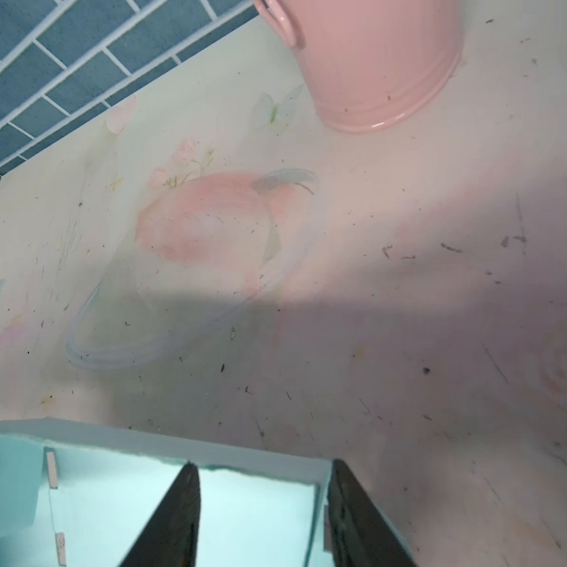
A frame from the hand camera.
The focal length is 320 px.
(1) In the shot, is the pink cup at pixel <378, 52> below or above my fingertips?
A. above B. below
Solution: A
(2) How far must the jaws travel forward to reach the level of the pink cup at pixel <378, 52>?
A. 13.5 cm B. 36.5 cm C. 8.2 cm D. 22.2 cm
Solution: A
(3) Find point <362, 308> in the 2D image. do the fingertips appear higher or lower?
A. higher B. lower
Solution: B
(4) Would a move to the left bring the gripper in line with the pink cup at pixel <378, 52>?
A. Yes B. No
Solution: B
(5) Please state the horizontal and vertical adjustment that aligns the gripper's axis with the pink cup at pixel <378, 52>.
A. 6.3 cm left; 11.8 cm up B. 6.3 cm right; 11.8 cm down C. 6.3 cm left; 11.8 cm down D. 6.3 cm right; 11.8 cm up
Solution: D
